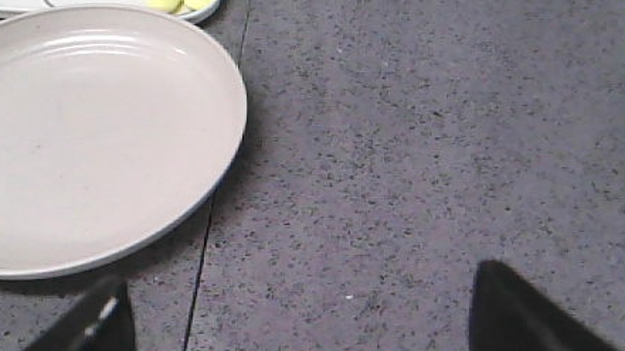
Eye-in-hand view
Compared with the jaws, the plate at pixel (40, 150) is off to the left.
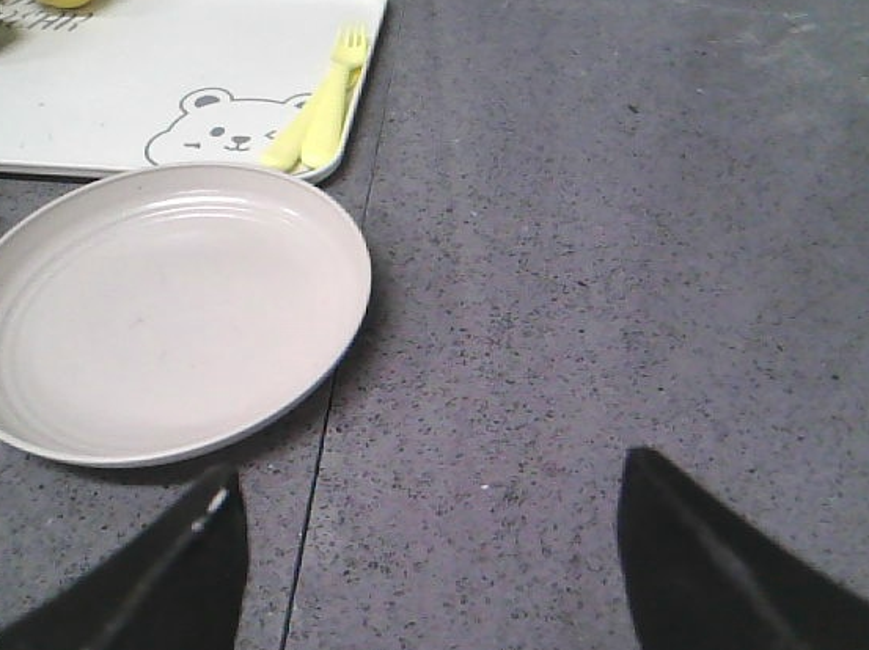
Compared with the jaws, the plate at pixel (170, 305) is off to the left.
